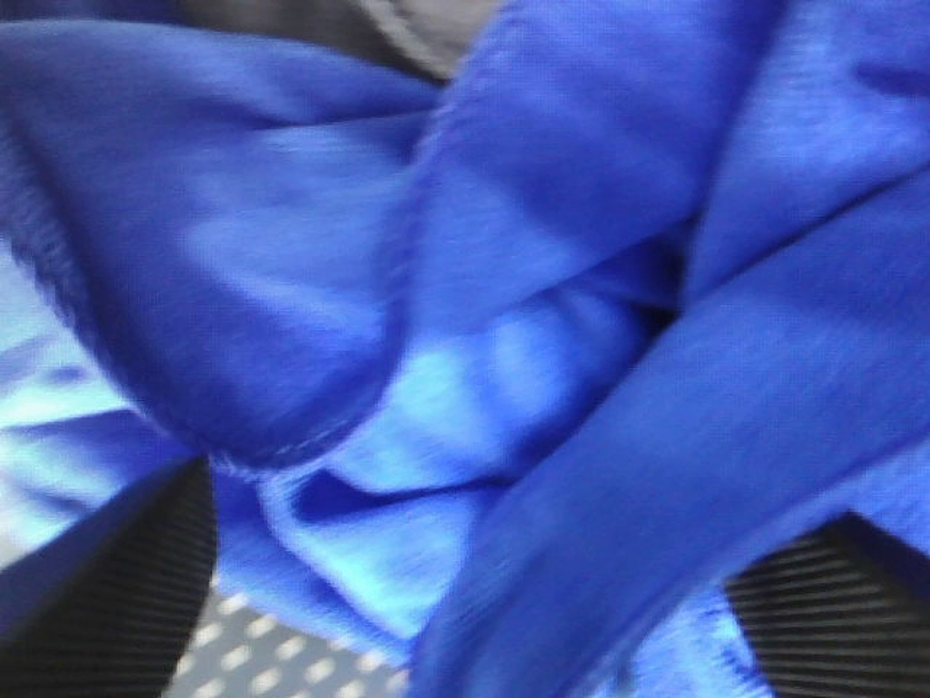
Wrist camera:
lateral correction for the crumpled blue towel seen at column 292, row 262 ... left
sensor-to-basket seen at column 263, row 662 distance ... 19.7cm
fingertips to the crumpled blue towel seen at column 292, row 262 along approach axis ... 3.0cm
